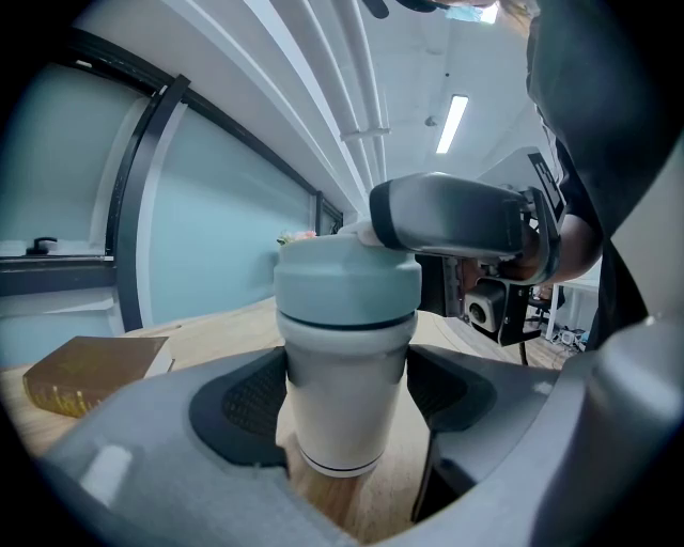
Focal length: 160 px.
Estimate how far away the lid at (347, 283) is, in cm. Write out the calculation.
Physical span ≈ 3.6 cm
Endpoints: (347, 234), (347, 325)
Span in pixels = 325 - 234 = 91 px
Distance = focal length · physical span / span in pixels = 160 · 3.6 / 91 = 6.3 cm
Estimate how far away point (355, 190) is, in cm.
224.6
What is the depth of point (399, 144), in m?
2.538
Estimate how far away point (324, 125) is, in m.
1.031
